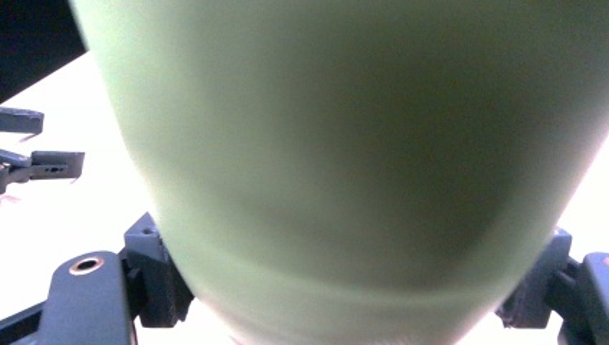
<question>Give the depth of the spot at pixel (99, 229) relative to the camera.</question>
<answer>24.6 cm.</answer>
<question>If you stretched a string from the spot at pixel (82, 223) straight to the spot at pixel (122, 223), how long would it be?</question>
<answer>3.5 cm.</answer>
<question>What distance is there between the spot at pixel (35, 174) and the spot at pixel (608, 191)?</question>
<answer>43.1 cm.</answer>
<question>What distance separates the spot at pixel (35, 174) from the camera?</question>
<answer>24.4 cm.</answer>
<question>camera to the spot at pixel (82, 223) distance pls</question>
<answer>25.1 cm.</answer>
<question>Next, the distance between the spot at pixel (99, 229) and the spot at pixel (20, 288).</question>
<answer>6.0 cm.</answer>
<question>Let me know the depth of the spot at pixel (122, 223).</question>
<answer>24.8 cm.</answer>
<question>Which has the larger depth value, the spot at pixel (82, 181) or the spot at pixel (608, 191)?</question>
<answer>The spot at pixel (82, 181).</answer>
